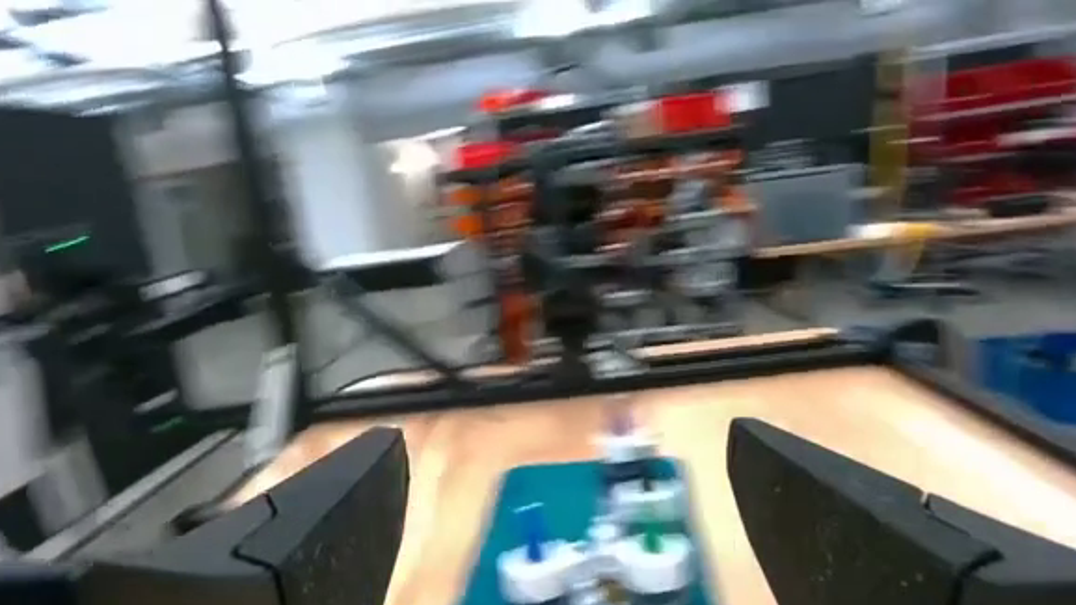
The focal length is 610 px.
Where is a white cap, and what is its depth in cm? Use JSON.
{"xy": [656, 574], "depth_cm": 26.3}
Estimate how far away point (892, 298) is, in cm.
356.6
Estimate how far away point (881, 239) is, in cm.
238.5
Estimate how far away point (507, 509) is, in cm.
42.2
